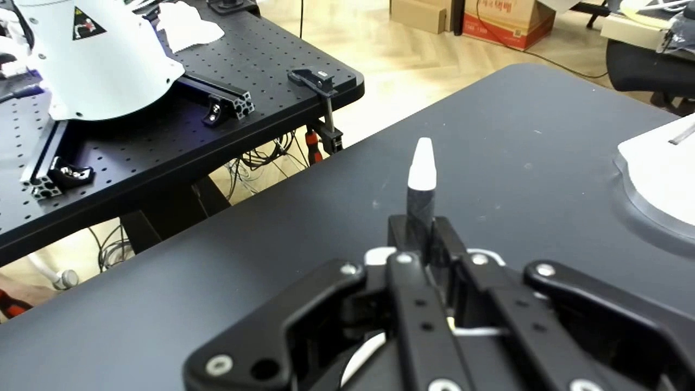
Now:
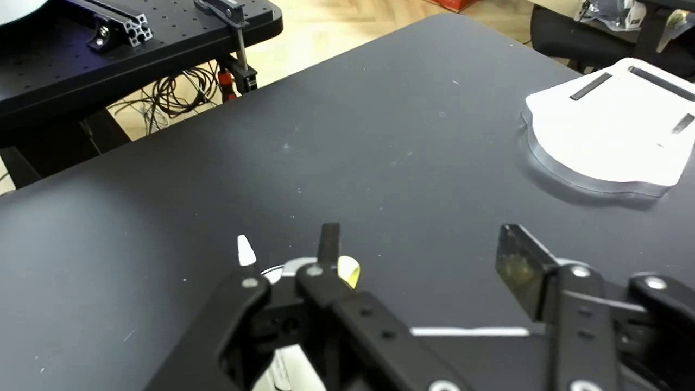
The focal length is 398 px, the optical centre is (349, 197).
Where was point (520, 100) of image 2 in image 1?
[611, 147]
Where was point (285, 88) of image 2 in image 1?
[370, 147]
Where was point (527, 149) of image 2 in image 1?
[624, 197]
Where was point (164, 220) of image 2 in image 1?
[270, 277]
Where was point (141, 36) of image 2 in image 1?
[246, 110]
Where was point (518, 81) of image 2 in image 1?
[607, 127]
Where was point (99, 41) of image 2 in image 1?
[211, 117]
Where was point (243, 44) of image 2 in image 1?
[331, 110]
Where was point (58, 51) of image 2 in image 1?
[179, 127]
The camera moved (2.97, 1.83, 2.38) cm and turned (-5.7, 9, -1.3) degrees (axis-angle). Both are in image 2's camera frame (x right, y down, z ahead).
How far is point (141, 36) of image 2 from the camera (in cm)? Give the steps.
Same point in image 1: (246, 110)
Lens distortion: small
Corrected for the turn = (246, 110) rotated by (5.7, -9, 1.3) degrees = (174, 58)
Disparity in x = 174 − 141 = 33 px
Pixels from centre = 174 − 349 = -175 px
Depth = (focal length × move right − pixels from centre × move ahead) ÷ disparity = (398 × 2.97 − (-175) × 2.38) ÷ 33 = (1182.06 − (-416.5)) ÷ 33 = 1598.56 ÷ 33 = 48.4 cm
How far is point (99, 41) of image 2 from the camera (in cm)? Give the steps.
Same point in image 1: (211, 117)
Lens distortion: small
Corrected for the turn = (211, 117) rotated by (5.7, -9, 1.3) degrees = (134, 63)
Disparity in x = 134 − 99 = 35 px
Pixels from centre = 134 − 349 = -215 px
Depth = (focal length × move right − pixels from centre × move ahead) ÷ disparity = (398 × 2.97 − (-215) × 2.38) ÷ 35 = (1182.06 − (-511.7)) ÷ 35 = 1693.76 ÷ 35 = 48.4 cm
